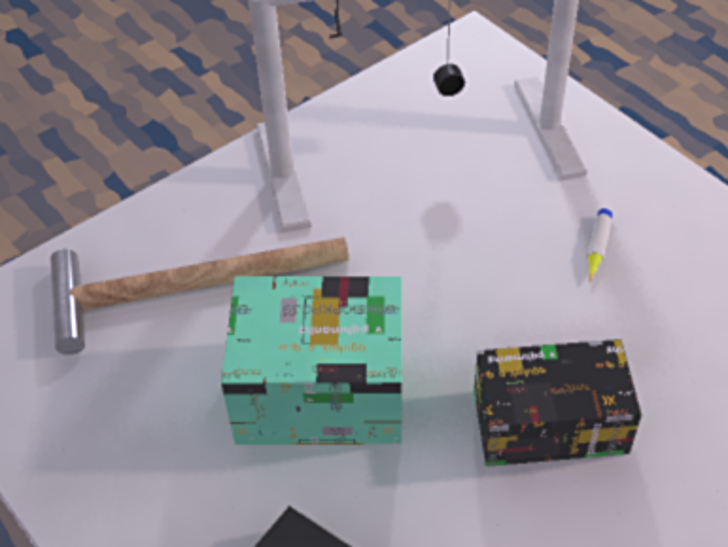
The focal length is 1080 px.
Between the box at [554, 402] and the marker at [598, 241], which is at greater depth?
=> The marker.
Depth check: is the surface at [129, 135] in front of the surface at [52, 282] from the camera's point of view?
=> No.
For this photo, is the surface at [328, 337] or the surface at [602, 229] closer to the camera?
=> The surface at [328, 337].
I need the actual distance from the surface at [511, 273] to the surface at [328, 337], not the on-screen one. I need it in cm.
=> 24.9 centimetres.
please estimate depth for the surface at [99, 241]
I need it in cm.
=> 112.4 centimetres.
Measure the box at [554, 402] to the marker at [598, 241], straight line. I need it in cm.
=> 24.0 centimetres.
